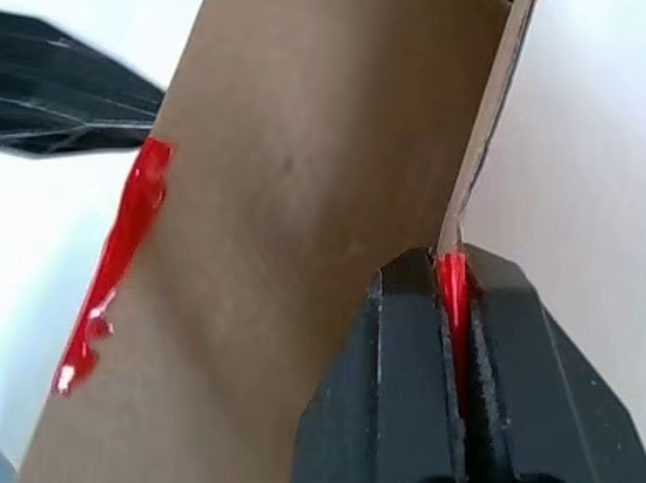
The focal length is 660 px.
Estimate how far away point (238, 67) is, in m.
0.12
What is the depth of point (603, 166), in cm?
17.7
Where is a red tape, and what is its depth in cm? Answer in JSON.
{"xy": [143, 190], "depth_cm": 11.8}
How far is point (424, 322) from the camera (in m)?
0.07
